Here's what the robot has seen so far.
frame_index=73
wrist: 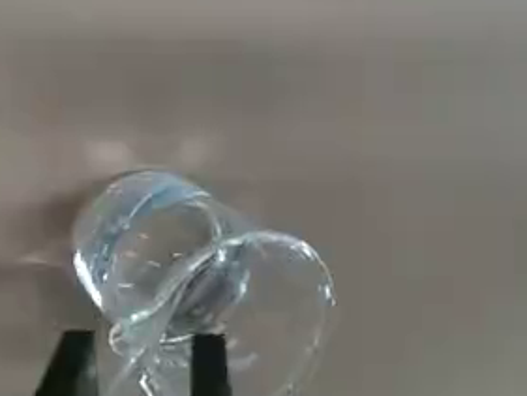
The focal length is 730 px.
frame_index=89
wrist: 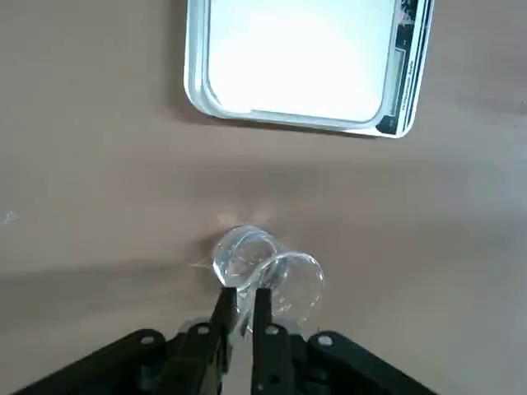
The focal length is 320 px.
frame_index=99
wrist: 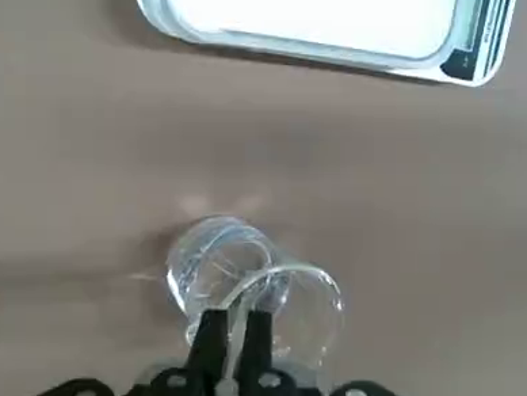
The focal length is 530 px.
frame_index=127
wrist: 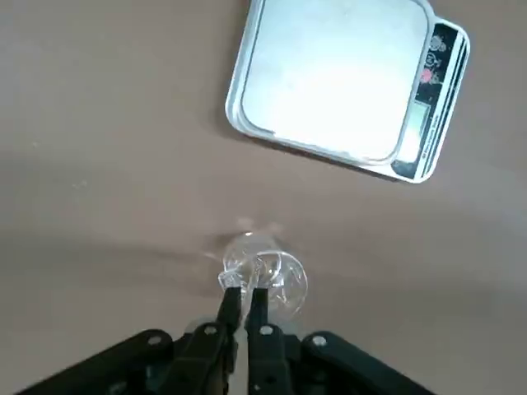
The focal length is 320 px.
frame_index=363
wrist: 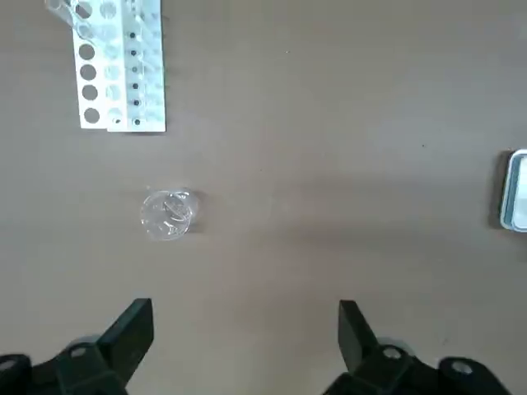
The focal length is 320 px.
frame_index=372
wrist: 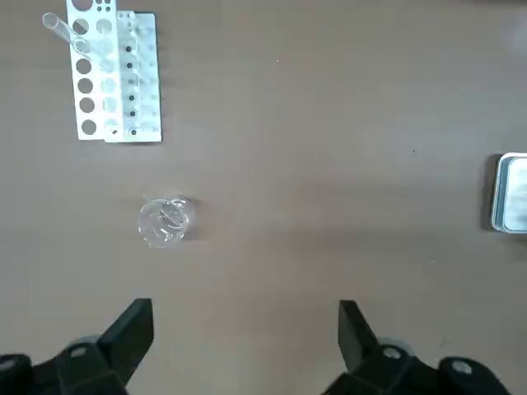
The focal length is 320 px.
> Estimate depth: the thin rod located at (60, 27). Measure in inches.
Estimated at 15.7 inches.
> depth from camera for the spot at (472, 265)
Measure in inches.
Somewhere near 24.8 inches.
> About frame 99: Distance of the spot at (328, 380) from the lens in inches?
That's 12.6 inches.
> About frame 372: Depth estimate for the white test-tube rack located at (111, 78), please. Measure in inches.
18.7 inches from the camera.
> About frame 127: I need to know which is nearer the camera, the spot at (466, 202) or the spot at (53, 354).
The nearer one is the spot at (53, 354).
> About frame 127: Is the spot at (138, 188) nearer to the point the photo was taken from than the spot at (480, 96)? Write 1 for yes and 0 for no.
1
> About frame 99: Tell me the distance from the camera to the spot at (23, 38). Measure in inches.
Looks like 8.0 inches.
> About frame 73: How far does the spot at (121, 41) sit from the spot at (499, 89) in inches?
Somewhere around 6.9 inches.
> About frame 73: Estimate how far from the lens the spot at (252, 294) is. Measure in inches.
Around 9.7 inches.
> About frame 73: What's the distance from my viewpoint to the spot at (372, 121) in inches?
Somewhere near 11.5 inches.
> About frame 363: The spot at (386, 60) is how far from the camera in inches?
Somewhere near 22.1 inches.
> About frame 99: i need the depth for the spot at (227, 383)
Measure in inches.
I'd estimate 5.4 inches.
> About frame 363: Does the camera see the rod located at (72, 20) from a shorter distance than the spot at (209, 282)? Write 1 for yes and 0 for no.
1
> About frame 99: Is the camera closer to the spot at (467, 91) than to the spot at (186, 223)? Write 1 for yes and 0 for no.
0
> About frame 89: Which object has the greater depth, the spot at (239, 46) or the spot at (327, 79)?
The spot at (327, 79) is more distant.
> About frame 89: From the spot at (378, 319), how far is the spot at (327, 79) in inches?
Looks like 10.3 inches.
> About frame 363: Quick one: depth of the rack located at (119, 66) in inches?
Somewhere near 18.1 inches.
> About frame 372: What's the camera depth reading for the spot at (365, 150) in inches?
The camera is 23.5 inches from the spot at (365, 150).
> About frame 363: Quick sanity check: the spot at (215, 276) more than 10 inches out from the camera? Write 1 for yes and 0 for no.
1
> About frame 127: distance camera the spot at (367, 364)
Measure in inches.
Looks like 3.5 inches.
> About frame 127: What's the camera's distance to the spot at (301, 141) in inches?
Approximately 10.0 inches.
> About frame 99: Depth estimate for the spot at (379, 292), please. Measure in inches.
12.5 inches from the camera.
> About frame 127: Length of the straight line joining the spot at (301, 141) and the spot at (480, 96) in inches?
I get 8.3 inches.
